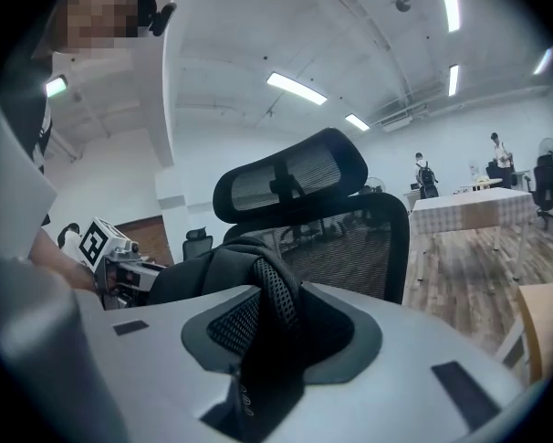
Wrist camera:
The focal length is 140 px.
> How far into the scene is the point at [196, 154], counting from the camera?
2.2 m, roughly.
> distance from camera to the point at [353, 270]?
About 0.3 m.
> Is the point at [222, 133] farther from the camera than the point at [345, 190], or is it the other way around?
The point at [222, 133] is further away.
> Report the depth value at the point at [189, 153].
Depth: 2.1 m.
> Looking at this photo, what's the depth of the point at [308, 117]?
The depth is 3.0 m.
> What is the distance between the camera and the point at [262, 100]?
Roughly 2.2 m from the viewpoint.
